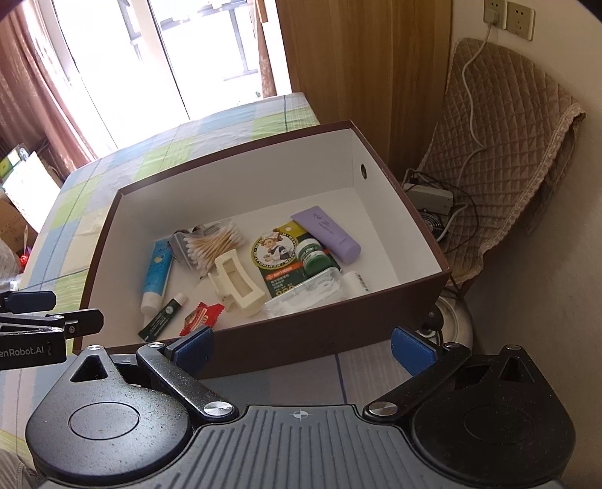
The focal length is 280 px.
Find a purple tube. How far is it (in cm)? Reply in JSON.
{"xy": [327, 233], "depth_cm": 34.8}
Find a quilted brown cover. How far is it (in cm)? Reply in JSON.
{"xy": [504, 158], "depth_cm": 48.7}
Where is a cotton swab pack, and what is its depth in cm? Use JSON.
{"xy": [210, 245], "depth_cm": 35.7}
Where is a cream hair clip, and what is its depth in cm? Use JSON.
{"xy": [236, 286], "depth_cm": 32.2}
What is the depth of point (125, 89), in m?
1.477
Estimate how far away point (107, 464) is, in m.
0.032
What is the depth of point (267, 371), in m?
0.287
